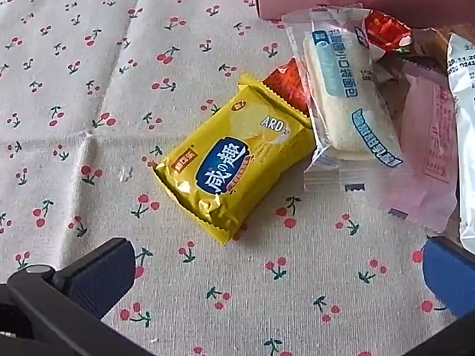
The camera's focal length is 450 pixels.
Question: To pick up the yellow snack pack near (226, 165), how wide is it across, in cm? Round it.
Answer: It measures about 5 cm.

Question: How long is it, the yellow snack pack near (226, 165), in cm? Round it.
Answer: 8 cm end to end.

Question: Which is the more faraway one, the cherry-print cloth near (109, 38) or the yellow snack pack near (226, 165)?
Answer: It's the cherry-print cloth.

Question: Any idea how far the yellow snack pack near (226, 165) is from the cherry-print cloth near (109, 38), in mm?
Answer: Around 161 mm, point to point.

